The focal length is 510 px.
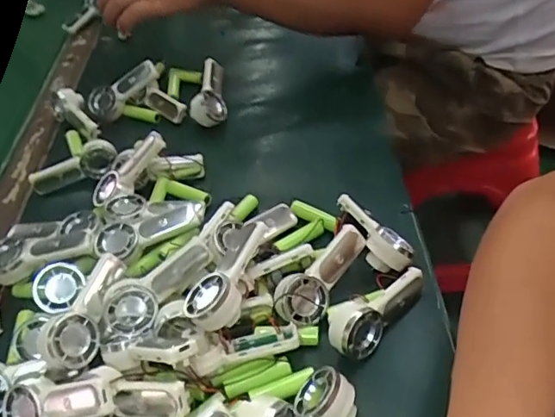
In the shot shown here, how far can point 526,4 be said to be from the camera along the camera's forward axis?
666 millimetres

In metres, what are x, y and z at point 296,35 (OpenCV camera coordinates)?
(0.024, -0.223, 0.659)

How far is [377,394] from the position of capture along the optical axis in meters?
0.369

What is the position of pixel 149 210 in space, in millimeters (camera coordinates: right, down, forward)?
(-118, 2, 471)

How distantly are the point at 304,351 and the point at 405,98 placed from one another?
19.92 inches

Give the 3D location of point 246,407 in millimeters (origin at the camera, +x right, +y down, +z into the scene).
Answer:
(-21, 133, 340)

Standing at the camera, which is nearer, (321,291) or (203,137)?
(321,291)

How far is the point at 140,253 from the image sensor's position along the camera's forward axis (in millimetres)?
446

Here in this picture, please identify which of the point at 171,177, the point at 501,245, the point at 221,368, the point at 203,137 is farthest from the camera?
the point at 203,137

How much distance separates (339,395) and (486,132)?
0.632 m

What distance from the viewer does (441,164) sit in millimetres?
854

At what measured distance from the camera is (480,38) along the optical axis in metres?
0.730

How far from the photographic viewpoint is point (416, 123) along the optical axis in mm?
781

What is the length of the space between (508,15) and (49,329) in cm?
66.5

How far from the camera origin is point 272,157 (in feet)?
1.806

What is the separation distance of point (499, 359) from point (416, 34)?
1.944 feet

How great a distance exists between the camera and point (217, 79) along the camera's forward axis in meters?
0.614

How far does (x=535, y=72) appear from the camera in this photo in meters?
0.753

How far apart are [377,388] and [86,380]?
203 millimetres

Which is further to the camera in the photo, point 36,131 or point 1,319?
point 36,131

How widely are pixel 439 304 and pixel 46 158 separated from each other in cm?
45.0

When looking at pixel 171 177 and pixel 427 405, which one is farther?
pixel 171 177

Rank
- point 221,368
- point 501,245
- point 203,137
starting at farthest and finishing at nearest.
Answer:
point 203,137 → point 221,368 → point 501,245
